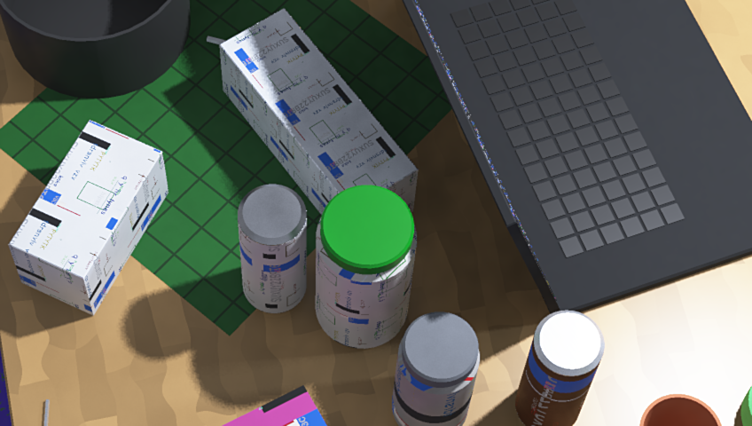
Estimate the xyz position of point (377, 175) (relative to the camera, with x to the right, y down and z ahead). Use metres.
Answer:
(0.001, -0.031, 1.369)

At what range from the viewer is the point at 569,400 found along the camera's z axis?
50.36 inches

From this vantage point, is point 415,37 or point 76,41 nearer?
point 76,41

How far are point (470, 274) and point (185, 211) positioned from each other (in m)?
0.25

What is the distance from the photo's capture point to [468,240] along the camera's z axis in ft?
4.69

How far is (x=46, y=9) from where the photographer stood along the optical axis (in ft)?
4.98

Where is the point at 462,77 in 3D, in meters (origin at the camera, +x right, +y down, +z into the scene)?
(0.077, -0.121, 1.491)

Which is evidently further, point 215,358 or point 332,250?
point 215,358

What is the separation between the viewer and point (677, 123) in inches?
58.14

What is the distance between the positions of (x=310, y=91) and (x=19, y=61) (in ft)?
0.91

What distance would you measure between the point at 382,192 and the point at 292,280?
0.12m

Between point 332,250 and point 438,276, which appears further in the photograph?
point 438,276

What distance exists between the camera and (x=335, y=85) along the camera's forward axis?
1.41 metres

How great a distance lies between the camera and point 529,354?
1.27 meters

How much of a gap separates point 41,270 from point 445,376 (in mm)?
349

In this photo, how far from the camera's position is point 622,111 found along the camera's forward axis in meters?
1.48

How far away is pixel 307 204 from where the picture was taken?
56.64 inches

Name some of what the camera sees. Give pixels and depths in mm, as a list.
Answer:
- box (310, 114): 1394 mm
- laptop (598, 138): 1467 mm
